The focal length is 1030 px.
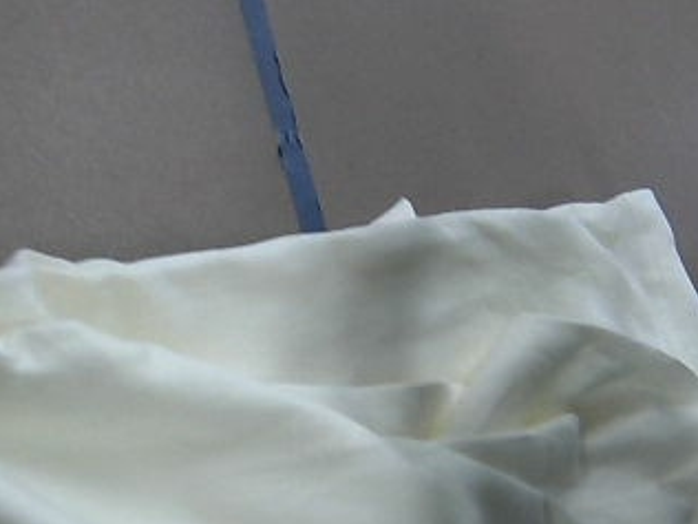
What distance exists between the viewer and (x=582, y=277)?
372 mm

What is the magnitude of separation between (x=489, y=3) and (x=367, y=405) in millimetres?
214

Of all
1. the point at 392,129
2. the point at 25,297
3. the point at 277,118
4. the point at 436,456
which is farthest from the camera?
the point at 392,129

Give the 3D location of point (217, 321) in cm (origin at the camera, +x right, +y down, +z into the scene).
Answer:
(-3.4, 1.6, 26.8)

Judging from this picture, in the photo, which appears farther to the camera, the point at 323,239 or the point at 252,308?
the point at 323,239

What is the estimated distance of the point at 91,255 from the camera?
264 mm

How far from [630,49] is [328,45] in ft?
0.575

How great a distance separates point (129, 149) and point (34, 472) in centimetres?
11.0

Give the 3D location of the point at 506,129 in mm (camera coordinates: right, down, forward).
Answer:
(59, -49, 398)

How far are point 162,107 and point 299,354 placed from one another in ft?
0.286

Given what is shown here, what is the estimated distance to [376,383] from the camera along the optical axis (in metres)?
0.290

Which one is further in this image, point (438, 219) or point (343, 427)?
point (438, 219)

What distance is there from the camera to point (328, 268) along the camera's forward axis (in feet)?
0.970

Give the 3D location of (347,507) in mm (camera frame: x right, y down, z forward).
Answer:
(0, 62, 259)

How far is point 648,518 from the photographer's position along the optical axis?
12.86 inches

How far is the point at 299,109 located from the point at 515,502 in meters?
0.141

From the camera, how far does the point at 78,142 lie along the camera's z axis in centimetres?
28.2

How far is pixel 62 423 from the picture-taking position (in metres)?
0.221

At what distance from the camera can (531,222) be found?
0.370 metres

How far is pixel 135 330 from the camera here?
0.252 metres

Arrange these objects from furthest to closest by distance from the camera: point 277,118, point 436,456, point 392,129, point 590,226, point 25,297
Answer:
point 590,226
point 392,129
point 277,118
point 436,456
point 25,297

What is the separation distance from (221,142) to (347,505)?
11.8 centimetres

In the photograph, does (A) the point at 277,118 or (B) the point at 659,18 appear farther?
(B) the point at 659,18
